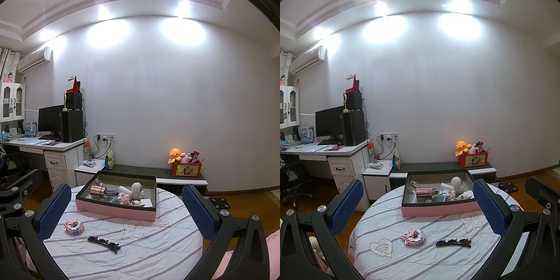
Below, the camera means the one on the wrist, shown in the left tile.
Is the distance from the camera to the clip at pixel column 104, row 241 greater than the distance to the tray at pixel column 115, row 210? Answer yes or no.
No
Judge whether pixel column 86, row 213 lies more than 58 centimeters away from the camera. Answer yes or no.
No
